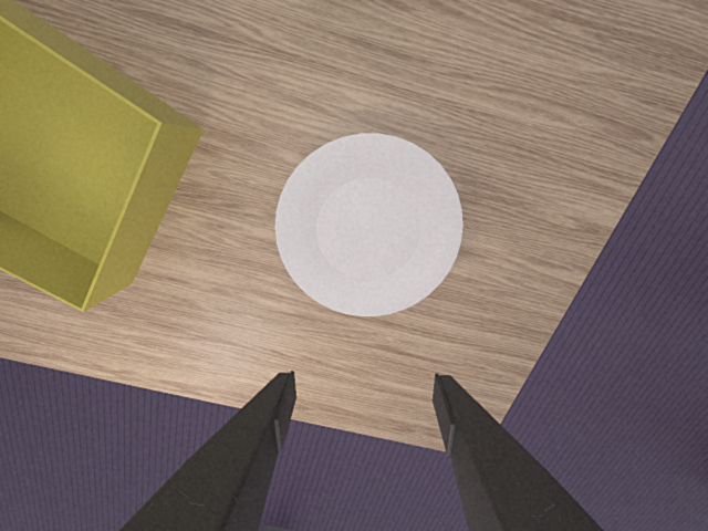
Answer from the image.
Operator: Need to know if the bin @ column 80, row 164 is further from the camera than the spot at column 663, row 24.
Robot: yes
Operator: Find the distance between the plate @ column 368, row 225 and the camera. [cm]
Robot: Depth: 42.4 cm.
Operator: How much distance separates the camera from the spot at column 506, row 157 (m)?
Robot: The depth is 0.394 m.
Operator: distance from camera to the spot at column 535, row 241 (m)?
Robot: Depth: 0.432 m.
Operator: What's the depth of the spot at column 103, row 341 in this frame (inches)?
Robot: Roughly 19.9 in from the viewpoint.
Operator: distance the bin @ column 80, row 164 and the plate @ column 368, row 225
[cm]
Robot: About 39.4 cm.
